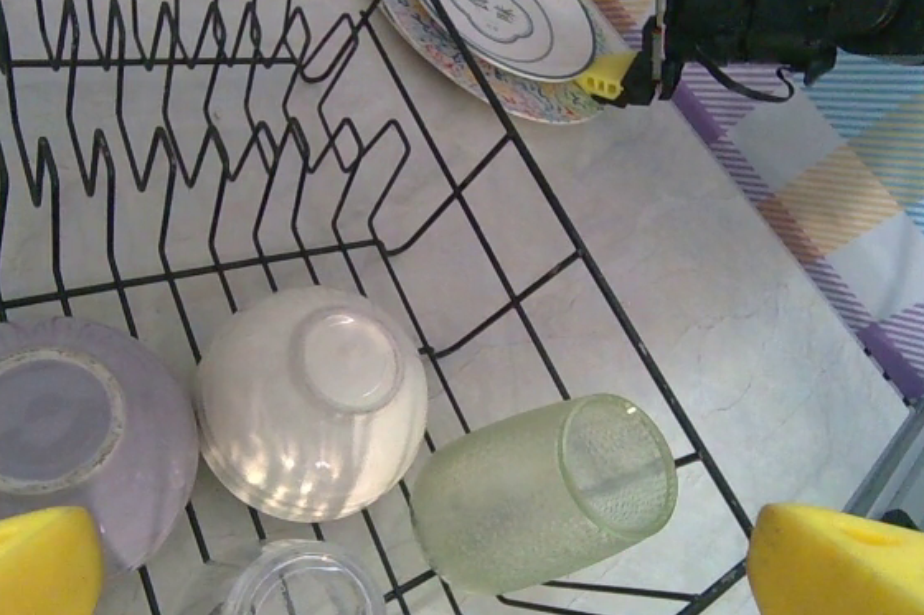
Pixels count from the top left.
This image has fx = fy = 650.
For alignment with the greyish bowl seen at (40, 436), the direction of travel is left.
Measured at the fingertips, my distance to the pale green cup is 6.5 inches.
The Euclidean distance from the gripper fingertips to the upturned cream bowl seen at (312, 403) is 7.0 inches.
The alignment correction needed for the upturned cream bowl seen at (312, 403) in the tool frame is 1.7 inches left and 3.2 inches down.
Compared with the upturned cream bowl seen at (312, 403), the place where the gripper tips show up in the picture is lower.
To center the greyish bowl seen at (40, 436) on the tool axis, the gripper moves 4.9 inches left and 2.4 inches down.
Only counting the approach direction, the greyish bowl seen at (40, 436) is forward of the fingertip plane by 4.0 inches.
